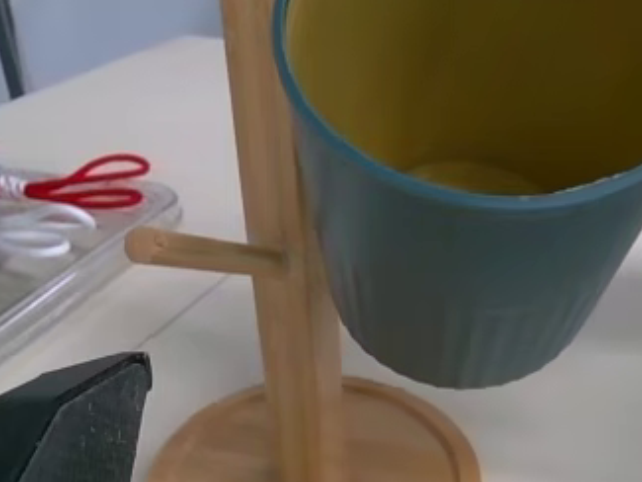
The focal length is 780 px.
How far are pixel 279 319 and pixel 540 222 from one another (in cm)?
13.4

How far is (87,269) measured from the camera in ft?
1.465

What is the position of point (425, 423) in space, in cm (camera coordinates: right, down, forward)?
(4.2, 7.3, 30.6)

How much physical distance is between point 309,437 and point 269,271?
0.221ft

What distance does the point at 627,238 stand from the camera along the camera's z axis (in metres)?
0.141

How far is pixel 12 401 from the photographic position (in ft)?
0.252

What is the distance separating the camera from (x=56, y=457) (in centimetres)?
7.1

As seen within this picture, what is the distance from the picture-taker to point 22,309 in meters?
0.414

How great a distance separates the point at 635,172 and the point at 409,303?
0.052 meters

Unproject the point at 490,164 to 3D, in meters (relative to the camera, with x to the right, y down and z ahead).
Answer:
(0.043, -0.019, 0.199)

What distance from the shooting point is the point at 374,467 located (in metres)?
0.291

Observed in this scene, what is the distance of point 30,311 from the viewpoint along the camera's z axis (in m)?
0.412

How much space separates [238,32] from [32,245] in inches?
12.12

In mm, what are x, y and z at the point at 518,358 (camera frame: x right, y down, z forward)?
(44, 26, 169)

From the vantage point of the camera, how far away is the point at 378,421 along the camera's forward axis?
0.312 m

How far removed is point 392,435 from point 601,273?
0.173 metres

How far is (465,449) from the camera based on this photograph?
288 millimetres
